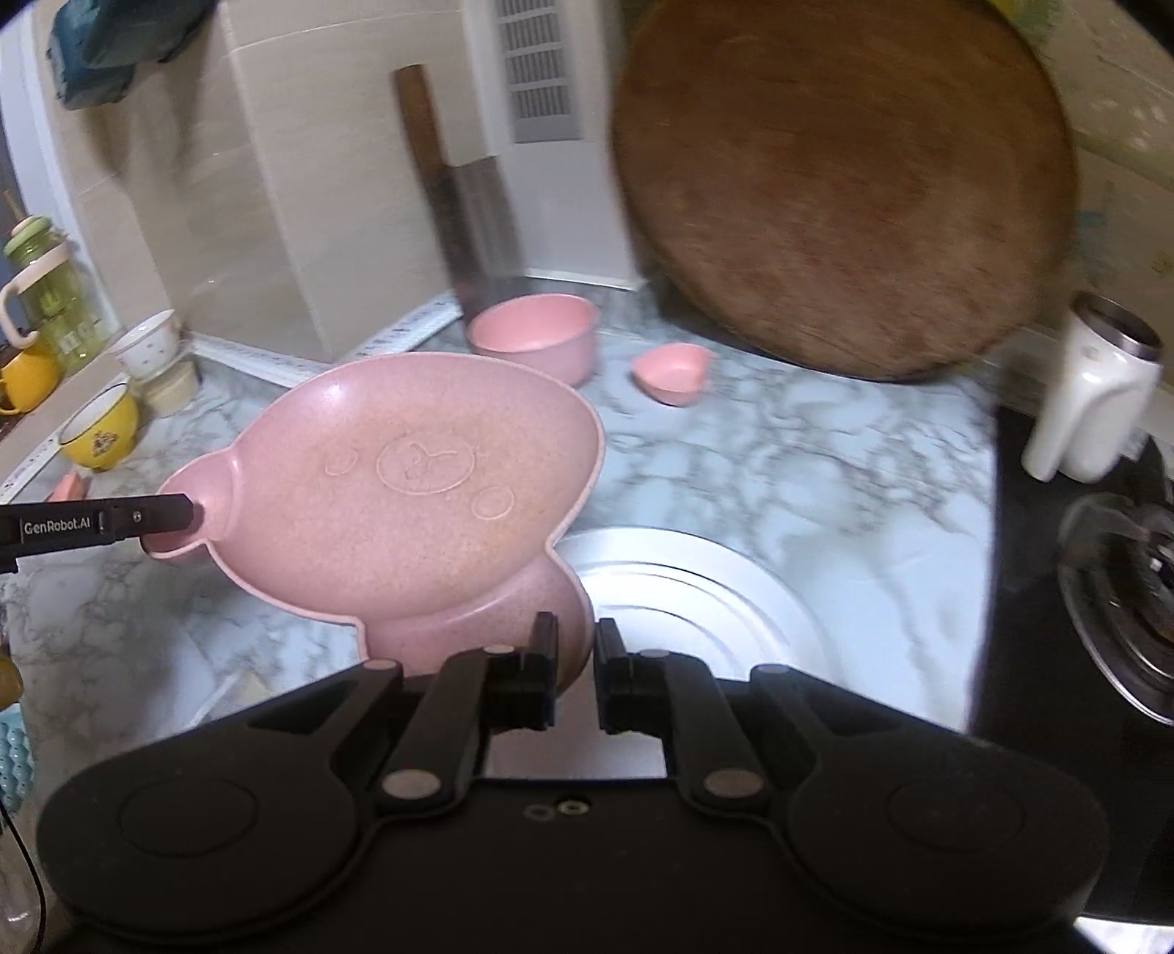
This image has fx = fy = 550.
Moving the small pink heart dish at pixel (672, 371) toward the cleaver: is that a move to the left or to the right in this view?
A. left
B. right
A
To head to the pink bear-shaped plate at pixel (412, 485), should the cleaver move down or up in the image?
A. up
B. down
B
For a robot that picked up the silver round lid, which way would it carry it to reach the cleaver, left or right in the frame?
A. left
B. right
A
